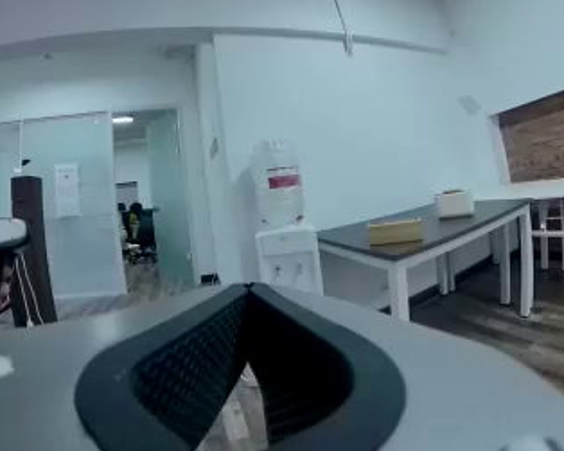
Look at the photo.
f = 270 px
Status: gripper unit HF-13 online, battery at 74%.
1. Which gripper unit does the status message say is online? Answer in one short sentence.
The gripper unit online is HF-13.
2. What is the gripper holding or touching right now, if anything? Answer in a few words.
Nothing, it looks empty.
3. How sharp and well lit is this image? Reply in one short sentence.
The image is soft and slightly blurry, with dim, cool-toned indoor light.
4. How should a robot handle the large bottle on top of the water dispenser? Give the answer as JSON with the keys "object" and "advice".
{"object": "water bottle on the dispenser", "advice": "Leave it in place and avoid bumping it, as it could be heavy and spill."}
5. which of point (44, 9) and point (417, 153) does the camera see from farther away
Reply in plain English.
Point (417, 153) is more distant.
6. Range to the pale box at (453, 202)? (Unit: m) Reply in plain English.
Roughly 1.31m from the viewpoint.
